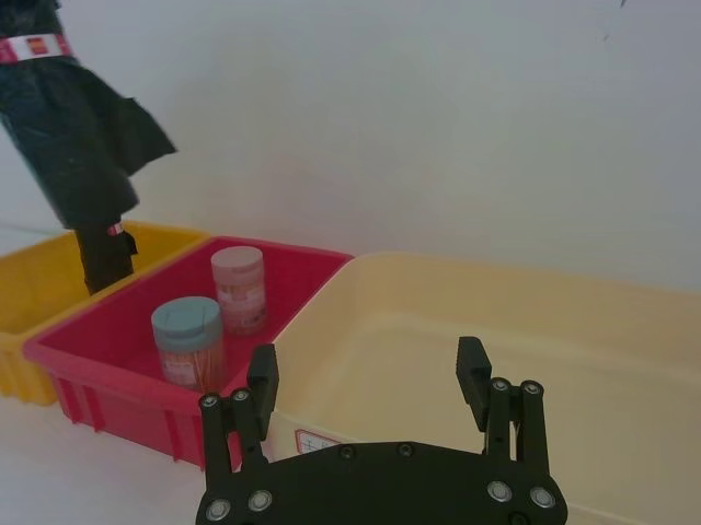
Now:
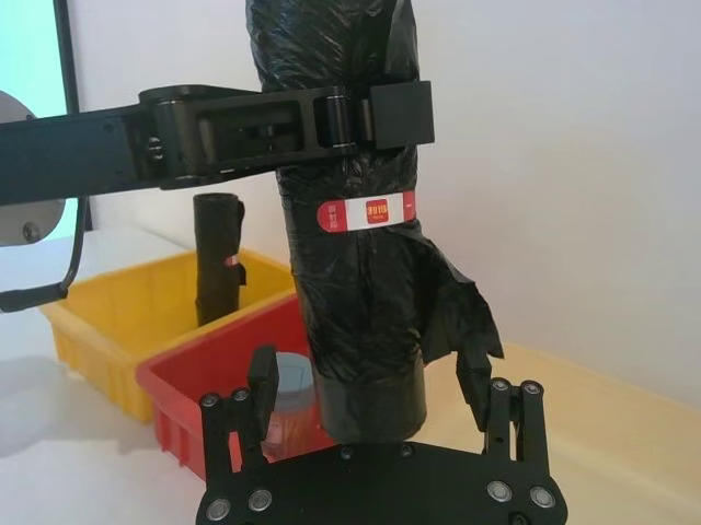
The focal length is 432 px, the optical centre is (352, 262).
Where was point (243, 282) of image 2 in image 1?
[134, 251]
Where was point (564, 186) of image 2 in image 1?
[425, 101]
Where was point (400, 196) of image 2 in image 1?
moved
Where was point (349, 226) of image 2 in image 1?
moved
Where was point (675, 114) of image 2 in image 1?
[502, 18]
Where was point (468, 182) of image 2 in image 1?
[339, 111]
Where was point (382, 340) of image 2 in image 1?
moved
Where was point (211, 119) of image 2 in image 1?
moved
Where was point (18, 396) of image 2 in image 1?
out of view
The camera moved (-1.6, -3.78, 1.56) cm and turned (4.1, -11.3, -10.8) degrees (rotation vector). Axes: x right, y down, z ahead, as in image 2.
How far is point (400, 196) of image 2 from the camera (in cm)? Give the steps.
Same point in image 1: it moved, so can't triangulate
Estimated depth ≈ 14.1 cm
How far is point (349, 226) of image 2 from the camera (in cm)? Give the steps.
Same point in image 1: it moved, so can't triangulate
Estimated depth ≈ 13.7 cm
